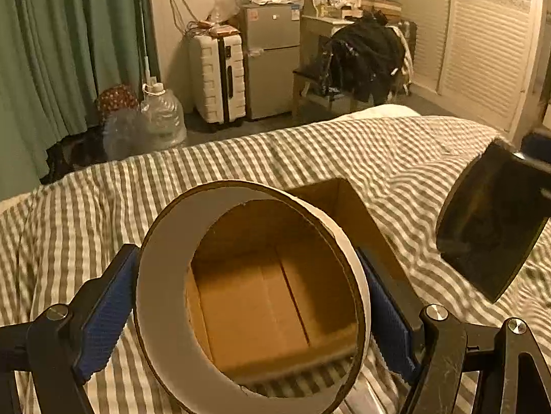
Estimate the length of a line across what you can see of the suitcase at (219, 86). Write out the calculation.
Physical size ≈ 63.6 cm
Edge pixels: (212, 27), (224, 123)
Size in pixels = √((224 − 212)² + (123 − 27)²) = 97 px
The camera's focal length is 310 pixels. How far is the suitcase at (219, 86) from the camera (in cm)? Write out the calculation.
Distance = focal length × physical size ÷ size in pixels = 310 × 63.6 ÷ 97 = 203.3 cm
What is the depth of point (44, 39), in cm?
169.7
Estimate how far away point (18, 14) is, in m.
1.47
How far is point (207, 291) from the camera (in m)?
0.39
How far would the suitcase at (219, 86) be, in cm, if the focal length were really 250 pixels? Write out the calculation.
Distance = focal length × physical size ÷ size in pixels = 250 × 63.6 ÷ 97 = 163.9 cm
